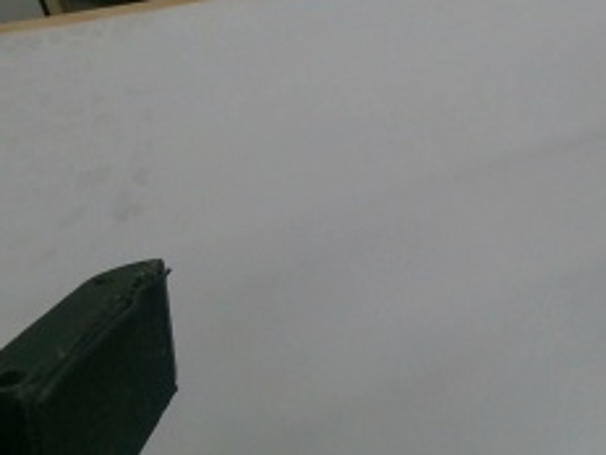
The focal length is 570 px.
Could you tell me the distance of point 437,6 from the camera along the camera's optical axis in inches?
14.63

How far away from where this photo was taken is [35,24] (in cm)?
36.8

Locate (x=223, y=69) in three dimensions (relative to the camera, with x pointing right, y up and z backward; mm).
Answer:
(-43, 87, -323)

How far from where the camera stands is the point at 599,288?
0.203 metres

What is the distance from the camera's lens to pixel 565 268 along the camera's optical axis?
0.211 metres

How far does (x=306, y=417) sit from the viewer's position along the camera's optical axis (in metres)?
0.175

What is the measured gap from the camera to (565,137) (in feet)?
0.882

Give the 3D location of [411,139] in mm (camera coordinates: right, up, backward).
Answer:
(53, 42, -272)

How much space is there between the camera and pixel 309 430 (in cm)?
17.2

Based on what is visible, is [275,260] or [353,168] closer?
[275,260]

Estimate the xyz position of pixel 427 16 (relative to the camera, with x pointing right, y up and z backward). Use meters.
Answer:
(0.080, 0.134, -0.362)

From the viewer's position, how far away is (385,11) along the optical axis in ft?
1.205

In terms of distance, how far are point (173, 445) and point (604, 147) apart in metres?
0.230

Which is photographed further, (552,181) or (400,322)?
(552,181)

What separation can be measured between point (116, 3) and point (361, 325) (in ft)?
5.721

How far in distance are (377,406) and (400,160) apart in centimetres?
12.4

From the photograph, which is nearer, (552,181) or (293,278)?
(293,278)

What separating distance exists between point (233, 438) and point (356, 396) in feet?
0.131

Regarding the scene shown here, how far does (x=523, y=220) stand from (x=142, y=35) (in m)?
0.252

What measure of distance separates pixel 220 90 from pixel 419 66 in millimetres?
111

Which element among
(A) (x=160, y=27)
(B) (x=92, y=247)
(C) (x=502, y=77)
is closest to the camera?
(B) (x=92, y=247)

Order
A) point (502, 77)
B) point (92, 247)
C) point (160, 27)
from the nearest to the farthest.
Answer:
point (92, 247) → point (502, 77) → point (160, 27)

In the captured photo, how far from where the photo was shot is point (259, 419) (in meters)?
0.175
